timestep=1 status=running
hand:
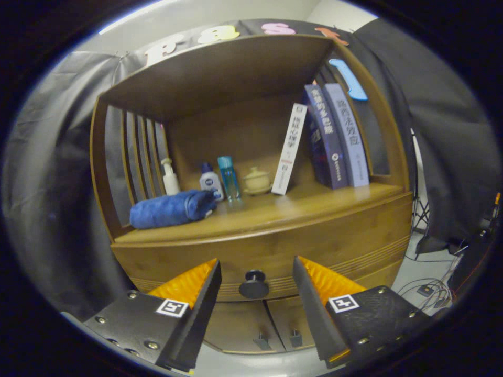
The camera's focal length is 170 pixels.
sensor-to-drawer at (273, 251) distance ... 208 mm
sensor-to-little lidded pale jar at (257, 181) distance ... 459 mm
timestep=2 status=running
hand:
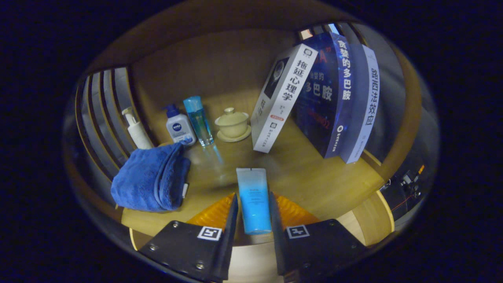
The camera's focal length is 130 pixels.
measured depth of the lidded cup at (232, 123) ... 269 mm
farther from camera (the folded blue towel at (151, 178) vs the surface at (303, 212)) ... the folded blue towel at (151, 178)
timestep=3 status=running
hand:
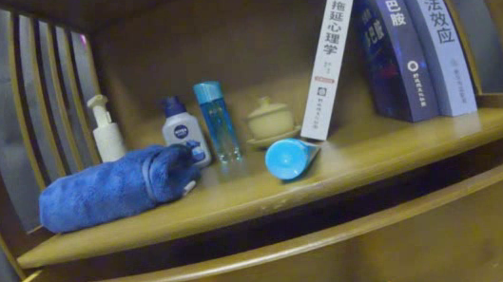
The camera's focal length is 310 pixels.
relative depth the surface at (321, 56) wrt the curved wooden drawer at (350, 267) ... 238 mm
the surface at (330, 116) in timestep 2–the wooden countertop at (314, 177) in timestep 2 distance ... 119 mm
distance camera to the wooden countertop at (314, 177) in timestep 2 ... 193 mm
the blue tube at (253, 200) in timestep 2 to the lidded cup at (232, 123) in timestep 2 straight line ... 191 mm
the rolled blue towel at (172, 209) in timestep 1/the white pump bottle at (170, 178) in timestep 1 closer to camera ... the rolled blue towel
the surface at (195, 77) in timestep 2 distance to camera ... 271 mm
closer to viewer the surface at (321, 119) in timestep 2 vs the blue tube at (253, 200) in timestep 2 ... the blue tube at (253, 200) in timestep 2
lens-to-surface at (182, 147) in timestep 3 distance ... 388 mm
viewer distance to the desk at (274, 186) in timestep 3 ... 242 mm
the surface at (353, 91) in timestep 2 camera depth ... 137 mm
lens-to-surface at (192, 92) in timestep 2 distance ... 296 mm
